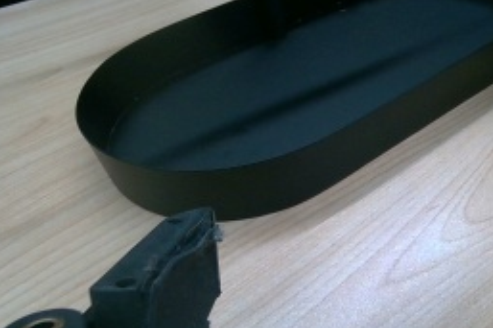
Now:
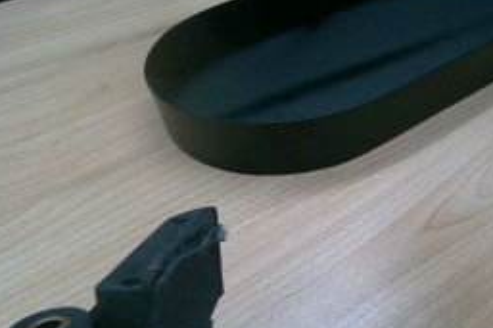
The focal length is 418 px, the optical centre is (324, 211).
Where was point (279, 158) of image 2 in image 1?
[224, 204]
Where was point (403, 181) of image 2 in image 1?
[363, 224]
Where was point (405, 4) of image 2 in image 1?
[370, 17]
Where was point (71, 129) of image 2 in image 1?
[3, 172]
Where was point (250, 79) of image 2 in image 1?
[201, 108]
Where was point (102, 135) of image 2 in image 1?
[36, 178]
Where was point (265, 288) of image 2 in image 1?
out of view
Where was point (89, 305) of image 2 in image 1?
out of view
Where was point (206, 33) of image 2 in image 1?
[152, 59]
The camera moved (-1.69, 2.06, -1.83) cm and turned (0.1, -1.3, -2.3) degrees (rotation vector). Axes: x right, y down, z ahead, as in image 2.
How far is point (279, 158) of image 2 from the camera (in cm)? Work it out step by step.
Match in image 1: (224, 204)
Lens distortion: small
With the camera's turn undone = (224, 204) rotated by (-0.1, 1.3, 2.3) degrees = (234, 201)
Shift in x = 234 − 279 = -45 px
Pixels from centre = 234 − 324 = -90 px
Depth = (focal length × move right − pixels from centre × move ahead) ÷ shift = (418 × (-1.69) − (-90) × (-1.83)) ÷ (-45) = (-706.42 − 164.7) ÷ (-45) = -871.12 ÷ (-45) = 19.4 cm
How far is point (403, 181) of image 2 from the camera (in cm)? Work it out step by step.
Match in image 1: (363, 224)
Lens distortion: small
With the camera's turn undone = (363, 224) rotated by (-0.1, 1.3, 2.3) degrees = (372, 227)
Shift in y = 227 − 181 = 46 px
Pixels from centre = 227 − 211 = 16 px
Depth = (focal length × move down − pixels from centre × move ahead) ÷ shift = (418 × 2.06 − 16 × (-1.83)) ÷ 46 = (861.08 − (-29.28)) ÷ 46 = 890.36 ÷ 46 = 19.4 cm
